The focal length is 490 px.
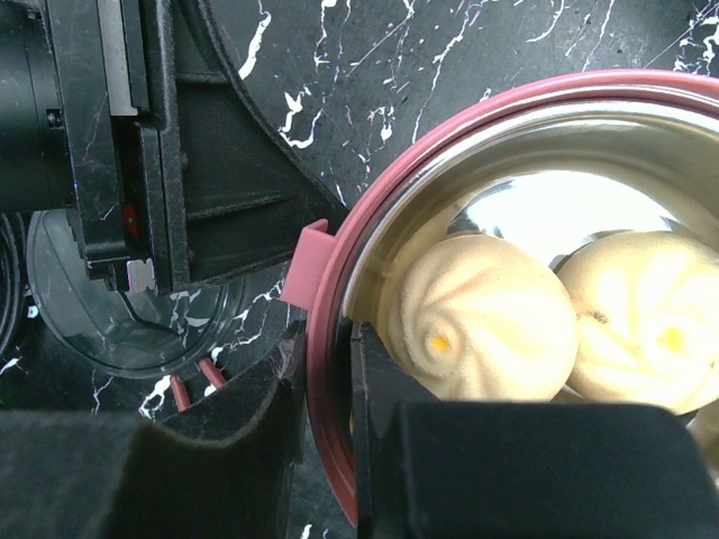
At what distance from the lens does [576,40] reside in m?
0.255

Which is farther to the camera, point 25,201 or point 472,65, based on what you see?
point 472,65

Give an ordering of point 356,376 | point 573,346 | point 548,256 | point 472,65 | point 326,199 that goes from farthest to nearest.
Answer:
point 472,65 → point 326,199 → point 548,256 → point 573,346 → point 356,376

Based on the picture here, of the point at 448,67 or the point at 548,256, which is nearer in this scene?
the point at 548,256

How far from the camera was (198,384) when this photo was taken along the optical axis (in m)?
0.310

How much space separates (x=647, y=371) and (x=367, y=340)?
0.243ft

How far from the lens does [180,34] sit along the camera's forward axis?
0.448 ft

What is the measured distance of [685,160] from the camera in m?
0.121

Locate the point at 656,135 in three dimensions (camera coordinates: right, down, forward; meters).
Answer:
(0.072, -0.032, 0.118)

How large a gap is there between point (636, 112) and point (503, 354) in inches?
2.60

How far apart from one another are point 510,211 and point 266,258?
85 millimetres

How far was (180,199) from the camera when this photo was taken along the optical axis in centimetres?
13.7

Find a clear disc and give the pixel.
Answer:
(103, 320)

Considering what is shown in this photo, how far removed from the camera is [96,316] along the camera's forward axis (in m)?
0.312

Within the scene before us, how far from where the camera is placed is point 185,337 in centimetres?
30.8

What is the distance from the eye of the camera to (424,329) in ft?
0.448

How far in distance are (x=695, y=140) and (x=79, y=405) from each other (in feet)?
1.214

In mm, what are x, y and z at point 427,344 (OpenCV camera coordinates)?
(19, 21, 136)
